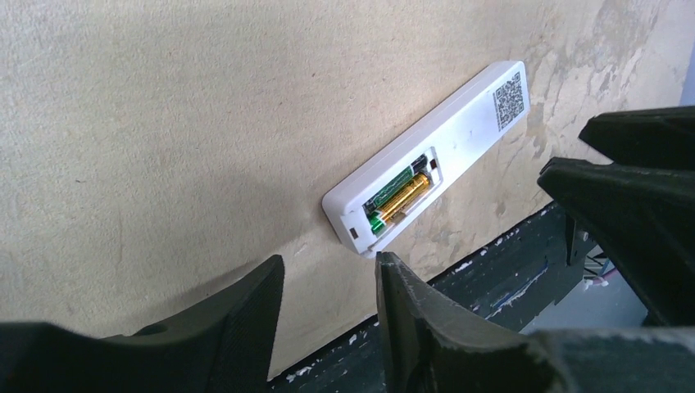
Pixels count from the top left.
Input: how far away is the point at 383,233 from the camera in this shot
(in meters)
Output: 0.174 m.
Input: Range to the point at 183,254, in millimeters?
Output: 138 mm.
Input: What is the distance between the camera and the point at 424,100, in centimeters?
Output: 19.5 cm.
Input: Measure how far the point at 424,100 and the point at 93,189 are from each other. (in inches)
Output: 6.2 in.
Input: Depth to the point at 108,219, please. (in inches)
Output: 4.7 in.
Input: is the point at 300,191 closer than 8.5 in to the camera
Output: Yep.
